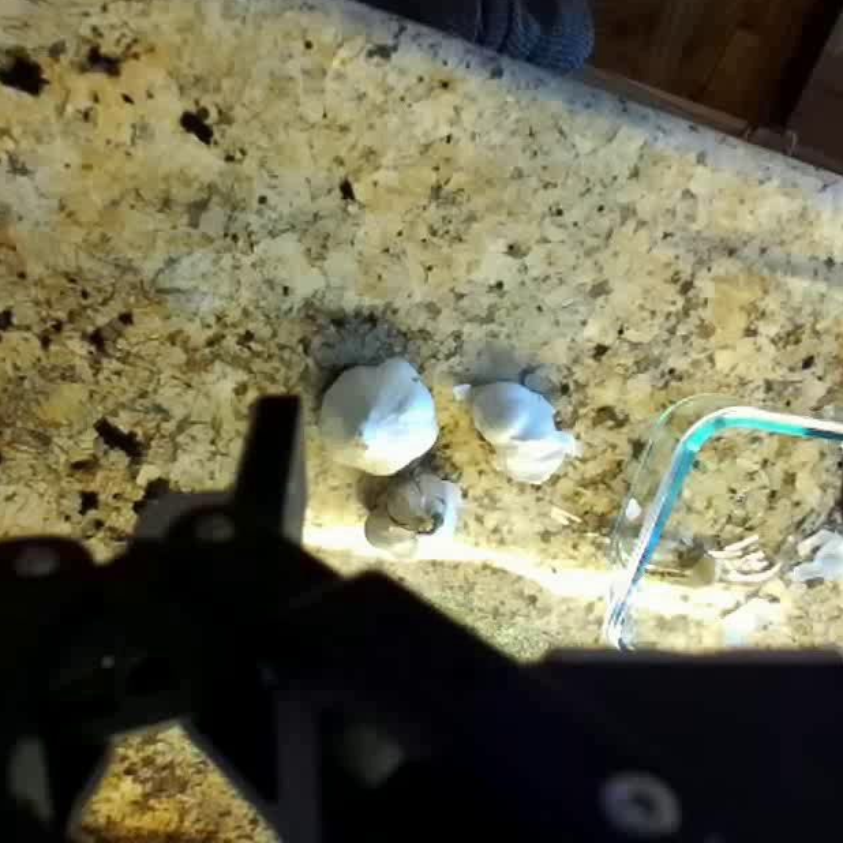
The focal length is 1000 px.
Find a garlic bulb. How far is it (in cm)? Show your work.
Position in the image: (378, 404)
Opposite edges: (329, 448), (424, 387)
Size in pixels = √((424 − 329)² + (448 − 387)²) = 113 px
Physical size ≈ 5.8 cm
Depth = focal length × physical size ÷ size in pixels = 1000 × 5.8 ÷ 113 = 51.3 cm
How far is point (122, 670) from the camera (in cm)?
11.3
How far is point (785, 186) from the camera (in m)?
0.528
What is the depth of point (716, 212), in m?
0.528
